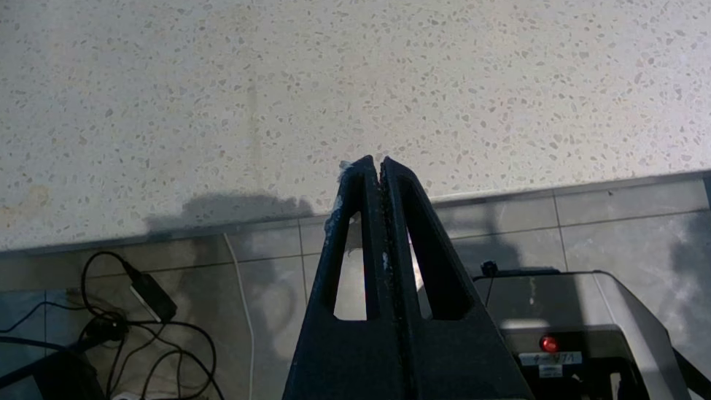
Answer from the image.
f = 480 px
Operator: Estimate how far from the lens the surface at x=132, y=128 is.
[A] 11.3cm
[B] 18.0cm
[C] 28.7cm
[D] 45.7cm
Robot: [C] 28.7cm
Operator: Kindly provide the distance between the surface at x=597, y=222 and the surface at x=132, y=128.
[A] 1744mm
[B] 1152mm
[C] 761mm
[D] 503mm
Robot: [B] 1152mm
